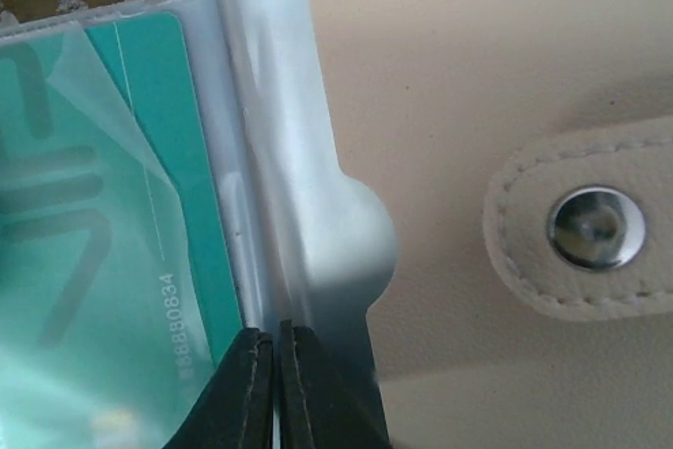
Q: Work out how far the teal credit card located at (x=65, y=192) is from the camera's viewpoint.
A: 0.10 m
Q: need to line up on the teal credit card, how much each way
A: Left: 0.04 m; up: 0.02 m
